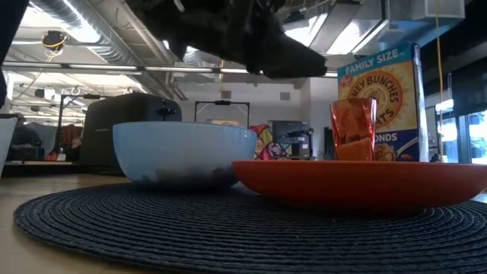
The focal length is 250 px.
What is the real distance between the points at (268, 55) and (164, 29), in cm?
17.6
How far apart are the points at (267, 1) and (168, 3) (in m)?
0.136
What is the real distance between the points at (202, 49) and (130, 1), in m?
0.115
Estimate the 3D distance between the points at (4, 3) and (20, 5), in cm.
2.3
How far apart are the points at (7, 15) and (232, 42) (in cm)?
39.3
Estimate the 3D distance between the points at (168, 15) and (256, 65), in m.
0.164
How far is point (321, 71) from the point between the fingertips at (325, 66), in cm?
2.2
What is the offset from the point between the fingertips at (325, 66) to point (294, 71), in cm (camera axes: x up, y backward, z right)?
0.4, -3.7, -2.9
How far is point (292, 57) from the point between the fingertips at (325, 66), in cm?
4.9
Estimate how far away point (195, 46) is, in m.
0.347
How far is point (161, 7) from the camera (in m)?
0.338
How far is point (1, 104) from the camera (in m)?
0.398
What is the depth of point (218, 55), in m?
0.331
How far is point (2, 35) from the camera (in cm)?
38.5
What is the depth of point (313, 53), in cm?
27.7
